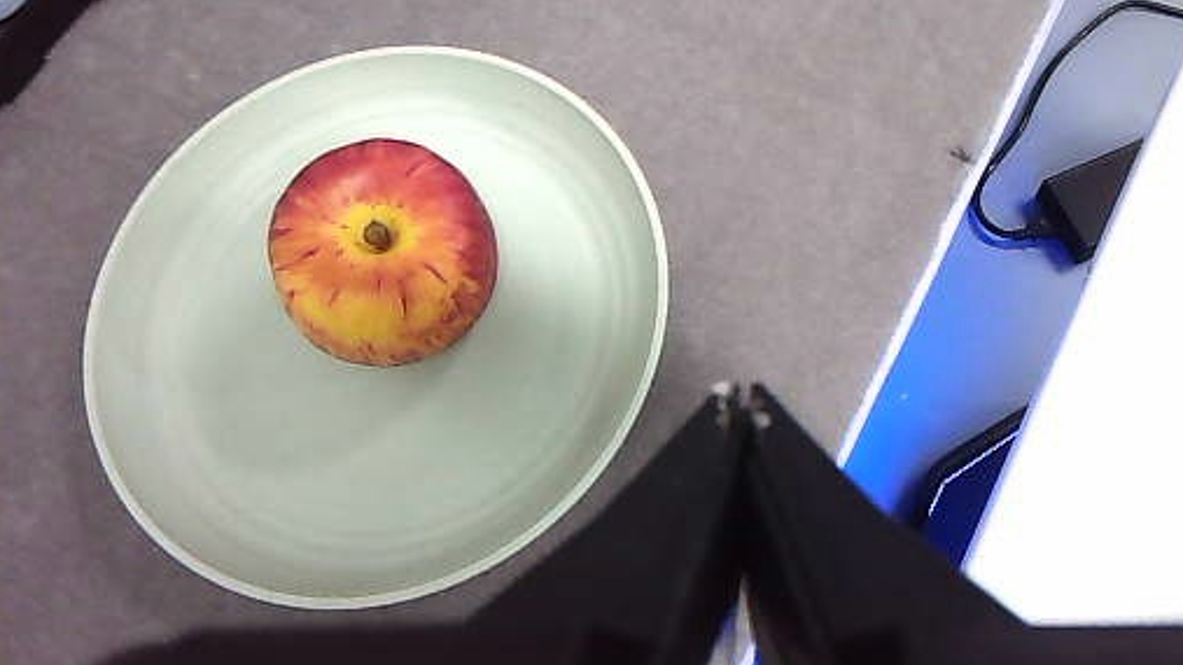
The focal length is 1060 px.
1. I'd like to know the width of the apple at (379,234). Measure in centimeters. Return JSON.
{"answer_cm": 7.0}
